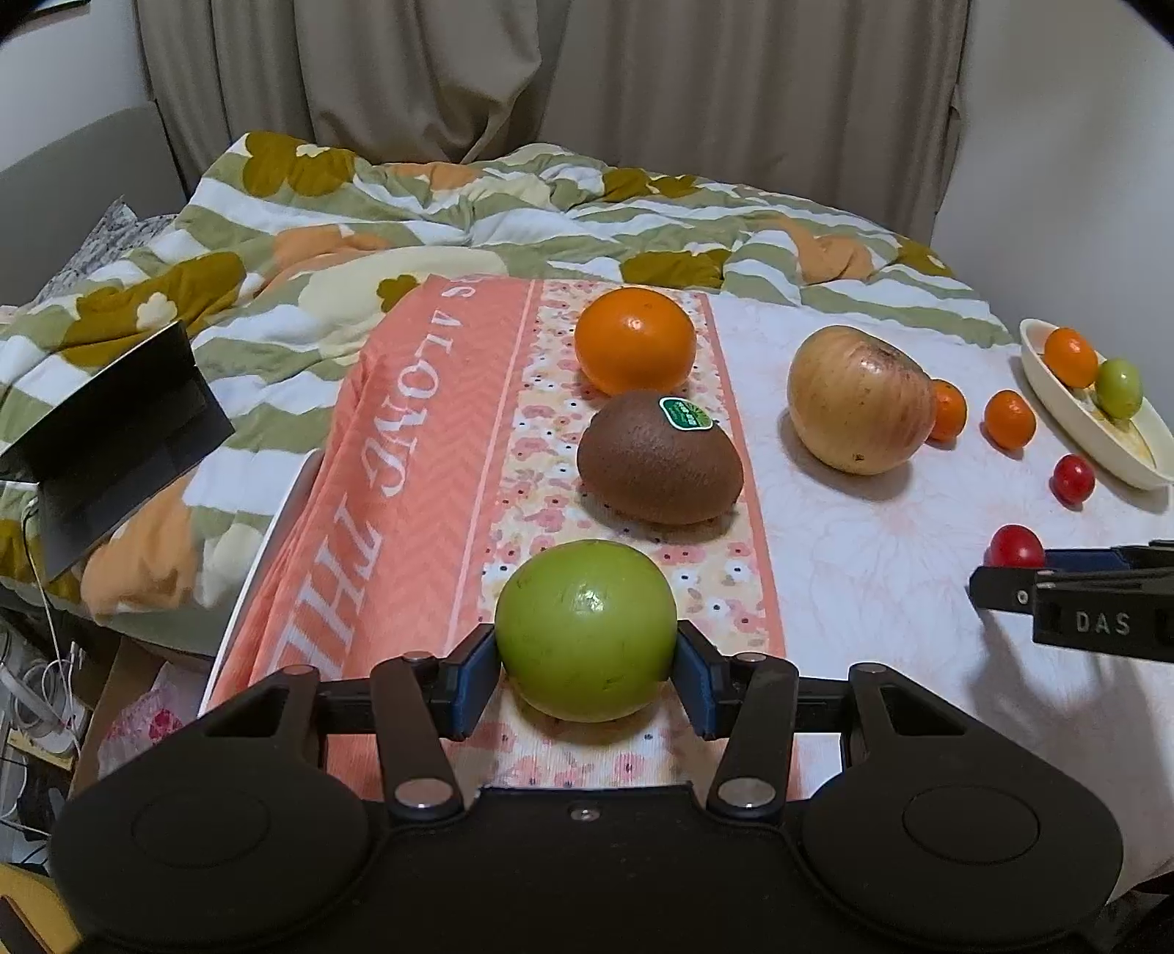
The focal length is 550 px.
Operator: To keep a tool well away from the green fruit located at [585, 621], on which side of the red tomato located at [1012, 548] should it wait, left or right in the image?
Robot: right
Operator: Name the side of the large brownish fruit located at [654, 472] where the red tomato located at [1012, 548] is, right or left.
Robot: right
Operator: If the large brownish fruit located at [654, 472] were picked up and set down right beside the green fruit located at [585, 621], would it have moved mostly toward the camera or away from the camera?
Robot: toward the camera
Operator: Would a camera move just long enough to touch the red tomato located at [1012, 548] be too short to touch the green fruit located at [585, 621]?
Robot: no
